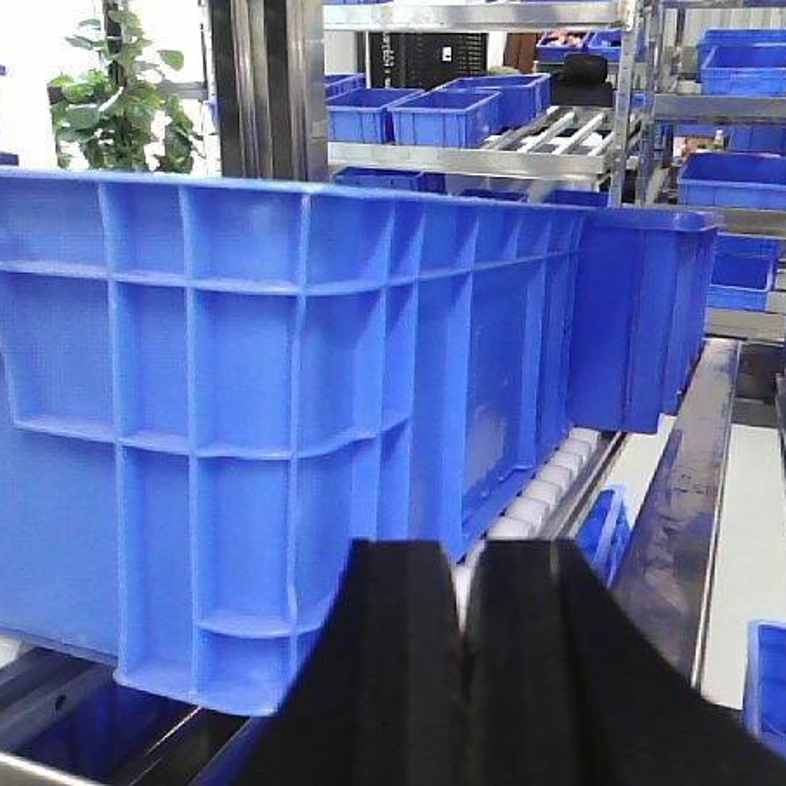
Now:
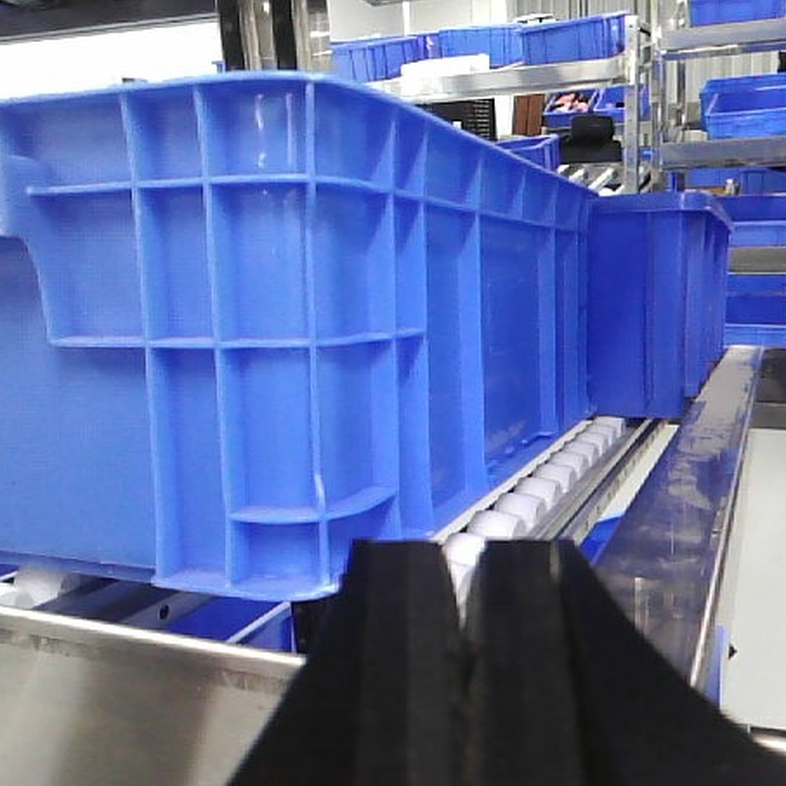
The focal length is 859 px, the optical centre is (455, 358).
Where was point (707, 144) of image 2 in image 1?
[700, 99]
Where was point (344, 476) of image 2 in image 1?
[318, 580]
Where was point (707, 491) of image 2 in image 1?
[683, 581]
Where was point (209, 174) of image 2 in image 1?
[192, 278]
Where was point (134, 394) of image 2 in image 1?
[102, 481]
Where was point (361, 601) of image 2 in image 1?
on the gripper
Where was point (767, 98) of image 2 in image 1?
[765, 55]
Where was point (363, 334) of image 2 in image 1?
[346, 432]
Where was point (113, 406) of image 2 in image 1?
[79, 491]
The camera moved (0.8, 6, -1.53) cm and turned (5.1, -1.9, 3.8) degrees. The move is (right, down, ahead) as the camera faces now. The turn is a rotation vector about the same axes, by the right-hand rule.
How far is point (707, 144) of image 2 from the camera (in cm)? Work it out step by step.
In image 1: (700, 99)
Lens distortion: small
With the camera's turn undone = (700, 99) rotated by (-5.1, 1.9, -3.8) degrees = (710, 162)
Disparity in y = 162 - 144 = 18 px
Pixels from centre = 162 - 358 = -196 px
Depth = (focal length * move down - pixels from centre * move ahead) / disparity = (859 * 6 - (-196) * (-1.53)) / 18 = (5154 - 299.88) / 18 = 4854.12 / 18 = 269.7 cm
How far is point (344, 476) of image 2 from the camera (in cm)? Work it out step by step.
In image 1: (318, 580)
Lens distortion: small
With the camera's turn undone = (318, 580) rotated by (-5.1, 1.9, -3.8) degrees = (362, 670)
Disparity in y = 670 - 476 = 194 px
Pixels from centre = 670 - 358 = 312 px
Depth = (focal length * move down - pixels from centre * move ahead) / disparity = (859 * 6 - 312 * (-1.53)) / 194 = (5154 - (-477.36)) / 194 = 5631.36 / 194 = 29.0 cm
